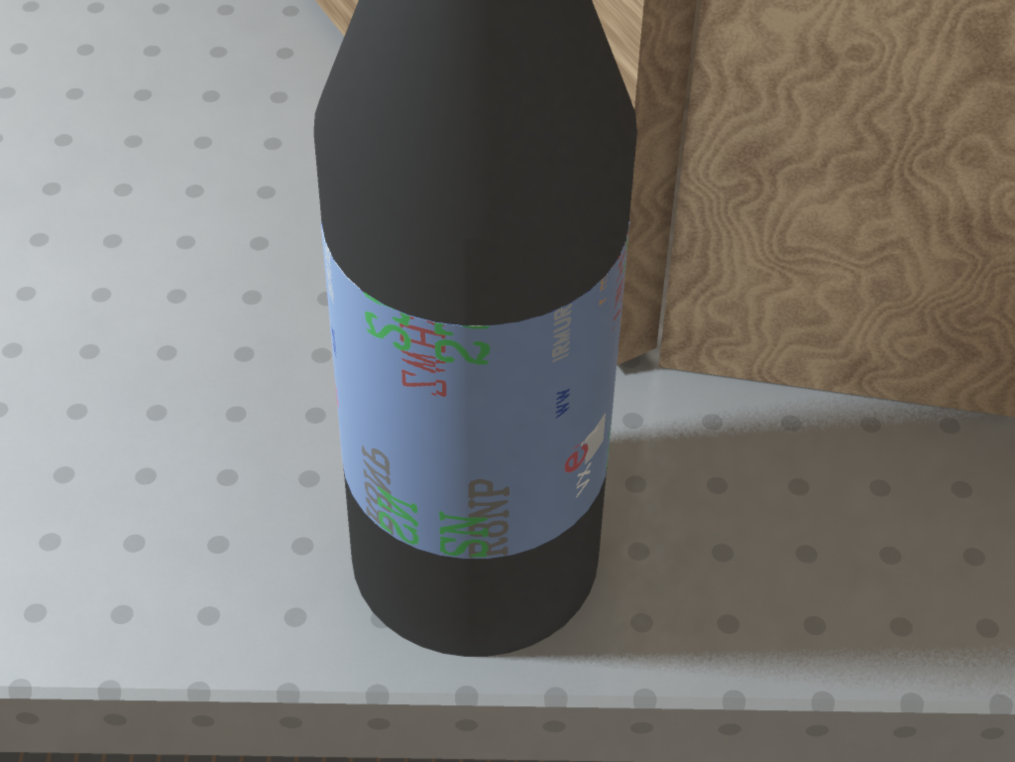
**Estimate the distance that separates the point at (905, 102) and the point at (567, 364).
(A) 106 millimetres
(B) 65 millimetres
(C) 175 millimetres**
(A)

**Estimate the distance that separates the point at (306, 192) and the point at (75, 296).
(A) 40 millimetres
(B) 72 millimetres**
(B)

**Estimate the distance that separates the point at (714, 21) and the point at (519, 536).
(A) 213 millimetres
(B) 118 millimetres
(C) 66 millimetres
(D) 37 millimetres**
(B)

